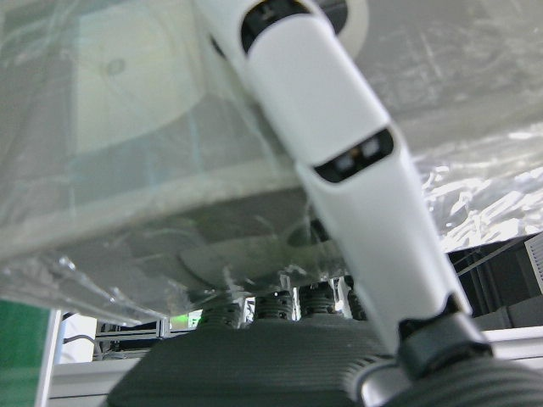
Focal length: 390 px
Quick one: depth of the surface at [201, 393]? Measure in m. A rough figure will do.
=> 0.08 m
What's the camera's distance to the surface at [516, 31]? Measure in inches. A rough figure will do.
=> 4 in
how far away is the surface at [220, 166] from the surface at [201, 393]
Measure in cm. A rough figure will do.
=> 5 cm
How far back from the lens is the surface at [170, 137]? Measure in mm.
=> 98 mm
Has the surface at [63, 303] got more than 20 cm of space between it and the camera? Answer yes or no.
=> no
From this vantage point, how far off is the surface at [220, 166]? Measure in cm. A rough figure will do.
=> 9 cm
